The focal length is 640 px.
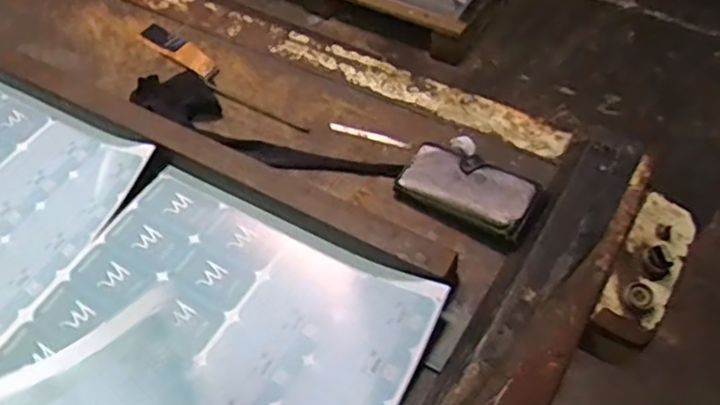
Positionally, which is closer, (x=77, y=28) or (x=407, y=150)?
(x=407, y=150)

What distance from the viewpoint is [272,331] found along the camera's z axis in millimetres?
663

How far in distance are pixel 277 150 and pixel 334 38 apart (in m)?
1.439

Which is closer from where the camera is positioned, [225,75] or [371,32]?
[225,75]

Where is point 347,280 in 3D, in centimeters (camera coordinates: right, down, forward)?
(-1.4, 8.3, 68.2)

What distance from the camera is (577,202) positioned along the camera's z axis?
0.698 metres

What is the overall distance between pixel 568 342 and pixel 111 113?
0.596 metres

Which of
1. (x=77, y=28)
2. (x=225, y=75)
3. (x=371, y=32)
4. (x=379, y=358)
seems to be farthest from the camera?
(x=371, y=32)

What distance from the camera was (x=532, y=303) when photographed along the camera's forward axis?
63.9cm

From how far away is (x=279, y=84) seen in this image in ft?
2.844

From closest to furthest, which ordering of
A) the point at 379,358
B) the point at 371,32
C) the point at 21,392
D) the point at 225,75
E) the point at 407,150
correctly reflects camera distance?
1. the point at 21,392
2. the point at 379,358
3. the point at 407,150
4. the point at 225,75
5. the point at 371,32

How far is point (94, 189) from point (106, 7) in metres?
0.381

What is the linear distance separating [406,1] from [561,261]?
4.840ft

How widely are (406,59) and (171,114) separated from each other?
1399mm

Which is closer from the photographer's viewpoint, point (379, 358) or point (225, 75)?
point (379, 358)

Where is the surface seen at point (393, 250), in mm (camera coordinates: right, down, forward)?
(34, 50, 667)

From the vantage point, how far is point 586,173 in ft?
2.349

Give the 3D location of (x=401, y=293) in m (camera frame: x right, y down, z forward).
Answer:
(0.042, 0.092, 0.653)

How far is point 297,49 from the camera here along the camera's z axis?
0.926 m

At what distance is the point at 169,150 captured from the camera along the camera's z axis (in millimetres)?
775

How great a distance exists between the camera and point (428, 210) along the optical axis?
73.4 cm

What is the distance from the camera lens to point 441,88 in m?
0.845

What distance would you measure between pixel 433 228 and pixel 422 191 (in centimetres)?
4.5
